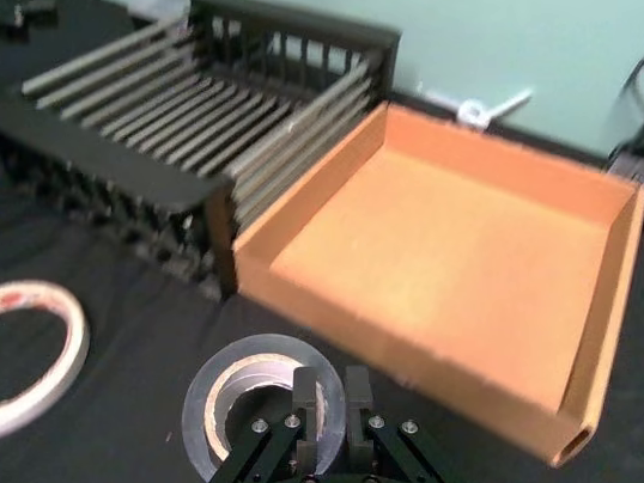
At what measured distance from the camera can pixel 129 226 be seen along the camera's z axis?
31.3 centimetres

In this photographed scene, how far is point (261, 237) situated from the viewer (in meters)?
0.29

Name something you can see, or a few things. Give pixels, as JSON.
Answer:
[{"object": "silver tape", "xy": [240, 391]}]

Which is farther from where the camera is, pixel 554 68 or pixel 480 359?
pixel 554 68

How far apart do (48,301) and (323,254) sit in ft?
0.58

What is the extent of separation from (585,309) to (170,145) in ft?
1.09

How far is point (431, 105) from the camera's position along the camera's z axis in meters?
0.48

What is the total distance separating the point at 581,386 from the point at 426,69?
341 millimetres

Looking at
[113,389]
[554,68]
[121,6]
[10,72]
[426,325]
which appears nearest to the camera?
[113,389]

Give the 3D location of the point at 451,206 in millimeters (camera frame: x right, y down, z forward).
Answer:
(99, -27, 362)

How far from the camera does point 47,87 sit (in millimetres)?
356

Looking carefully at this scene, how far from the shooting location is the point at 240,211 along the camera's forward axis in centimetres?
27.7

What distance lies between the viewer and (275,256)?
31.9cm

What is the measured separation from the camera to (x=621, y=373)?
0.26 metres

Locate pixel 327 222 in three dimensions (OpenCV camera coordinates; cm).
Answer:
(0.4, -1.4, 34.7)

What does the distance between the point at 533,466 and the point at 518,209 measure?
0.20 meters

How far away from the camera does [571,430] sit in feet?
0.68

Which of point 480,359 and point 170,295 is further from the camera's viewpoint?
point 170,295
